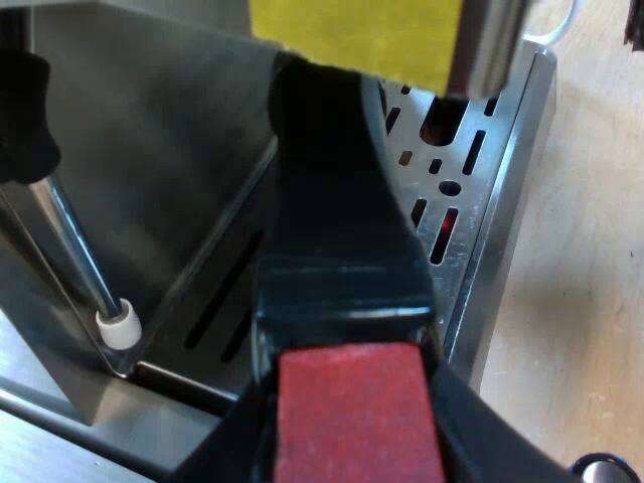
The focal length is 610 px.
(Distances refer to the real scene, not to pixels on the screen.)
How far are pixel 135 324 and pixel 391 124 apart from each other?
0.592 ft

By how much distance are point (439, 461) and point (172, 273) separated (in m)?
0.19

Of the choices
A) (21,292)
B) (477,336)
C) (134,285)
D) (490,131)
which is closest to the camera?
(21,292)

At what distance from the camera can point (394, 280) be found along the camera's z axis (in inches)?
3.32

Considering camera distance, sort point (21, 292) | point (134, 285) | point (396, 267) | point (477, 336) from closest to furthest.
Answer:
point (396, 267)
point (21, 292)
point (134, 285)
point (477, 336)

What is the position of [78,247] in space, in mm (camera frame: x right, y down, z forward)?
(-71, -3, 174)

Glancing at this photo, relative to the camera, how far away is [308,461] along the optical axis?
2.84 inches

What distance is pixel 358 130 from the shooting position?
4.27 inches

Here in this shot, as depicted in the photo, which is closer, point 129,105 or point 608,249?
point 129,105

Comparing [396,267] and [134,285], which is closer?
[396,267]

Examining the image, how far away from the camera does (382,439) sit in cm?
7.3

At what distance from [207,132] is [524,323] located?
0.19 m

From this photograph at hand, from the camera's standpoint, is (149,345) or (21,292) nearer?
(21,292)

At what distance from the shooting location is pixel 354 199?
9.6 centimetres

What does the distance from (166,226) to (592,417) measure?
0.689 feet

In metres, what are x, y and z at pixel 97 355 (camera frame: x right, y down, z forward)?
(-0.082, 0.035, 0.216)

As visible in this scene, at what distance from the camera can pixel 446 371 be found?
10.2cm

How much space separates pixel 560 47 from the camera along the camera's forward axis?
1.581 feet

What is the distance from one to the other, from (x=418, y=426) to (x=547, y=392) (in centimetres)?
24.2

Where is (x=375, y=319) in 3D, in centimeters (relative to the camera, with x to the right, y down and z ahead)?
(0.6, 0.8, 8.1)

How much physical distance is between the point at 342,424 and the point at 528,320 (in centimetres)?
26.5

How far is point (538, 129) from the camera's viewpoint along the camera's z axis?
33.7cm

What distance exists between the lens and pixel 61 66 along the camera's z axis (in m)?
0.15
